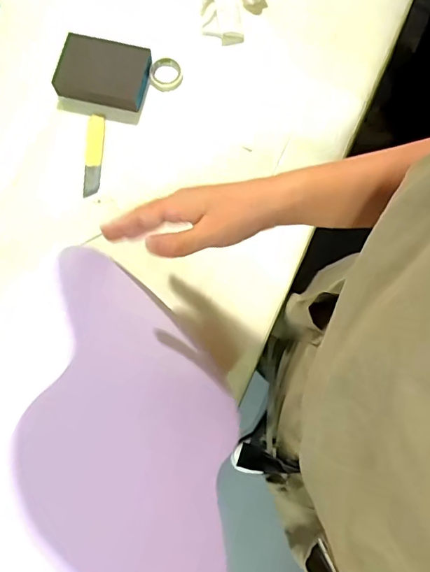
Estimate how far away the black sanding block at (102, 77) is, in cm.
53.3
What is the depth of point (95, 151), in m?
0.52
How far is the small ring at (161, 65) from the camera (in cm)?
54.9
